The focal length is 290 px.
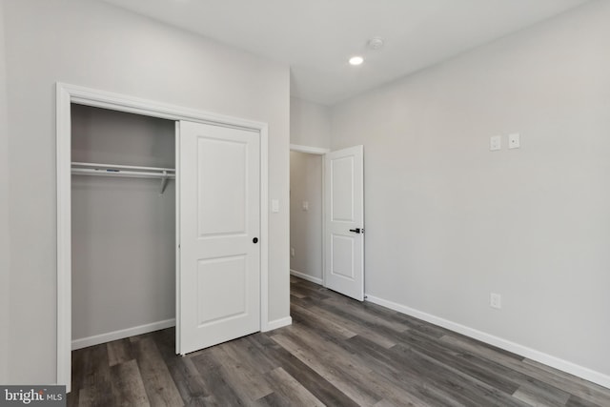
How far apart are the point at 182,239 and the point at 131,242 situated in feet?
2.39

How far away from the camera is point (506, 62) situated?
2.55m

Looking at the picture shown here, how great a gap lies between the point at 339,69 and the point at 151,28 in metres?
1.86

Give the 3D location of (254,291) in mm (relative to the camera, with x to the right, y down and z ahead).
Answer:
(-501, 878, 2867)

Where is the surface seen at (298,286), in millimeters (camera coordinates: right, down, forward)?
(-97, 1296, 4477)

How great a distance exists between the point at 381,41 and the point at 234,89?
1431 millimetres

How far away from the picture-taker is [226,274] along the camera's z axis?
8.83 ft

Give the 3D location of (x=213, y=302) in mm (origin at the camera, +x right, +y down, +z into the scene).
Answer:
(-839, 904, 2611)

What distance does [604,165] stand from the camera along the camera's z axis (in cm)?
206

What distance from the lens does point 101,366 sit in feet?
7.40

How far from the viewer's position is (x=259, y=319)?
2.90 meters

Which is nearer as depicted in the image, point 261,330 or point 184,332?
point 184,332

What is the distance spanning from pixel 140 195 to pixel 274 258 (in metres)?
1.48

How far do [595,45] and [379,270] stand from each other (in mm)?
2828

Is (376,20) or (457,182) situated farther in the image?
(457,182)

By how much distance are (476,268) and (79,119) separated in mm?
3913

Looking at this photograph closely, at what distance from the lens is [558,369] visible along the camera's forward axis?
2248 mm

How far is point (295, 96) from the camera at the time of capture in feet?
13.3

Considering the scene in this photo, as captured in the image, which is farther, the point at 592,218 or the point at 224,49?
the point at 224,49

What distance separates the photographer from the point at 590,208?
6.95 ft

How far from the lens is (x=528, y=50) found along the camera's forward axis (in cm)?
243
